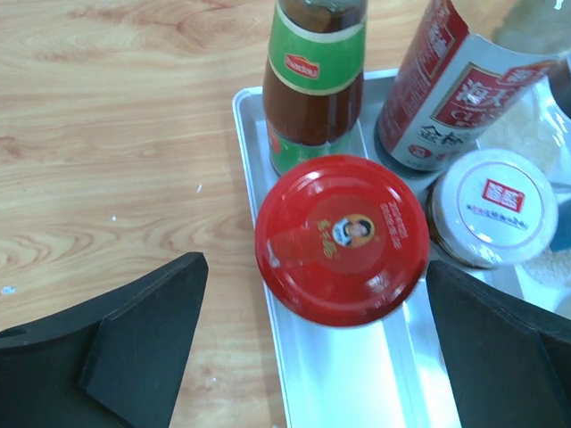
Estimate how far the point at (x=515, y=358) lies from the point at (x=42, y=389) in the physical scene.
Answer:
About 9.1cm.
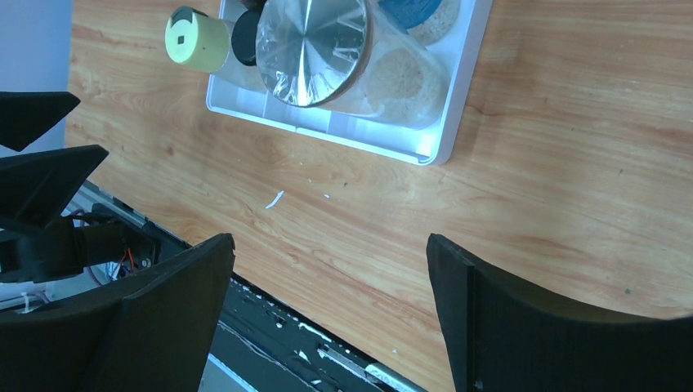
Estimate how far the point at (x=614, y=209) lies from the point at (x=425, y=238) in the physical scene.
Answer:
About 13.6cm.
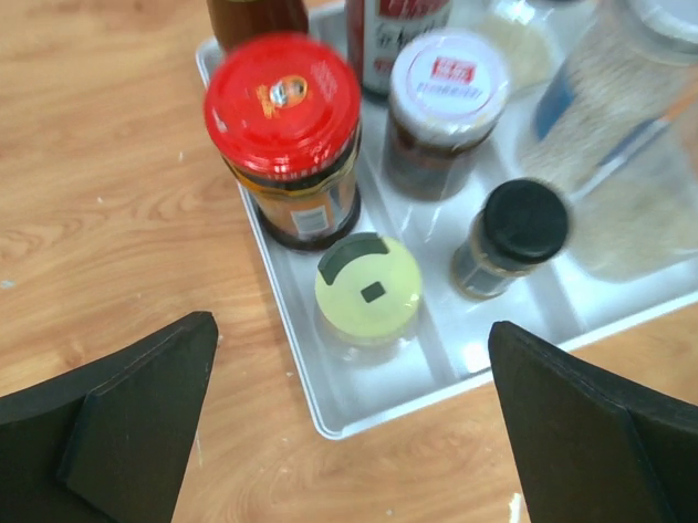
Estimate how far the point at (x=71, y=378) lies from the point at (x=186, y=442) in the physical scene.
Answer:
About 4.4cm.
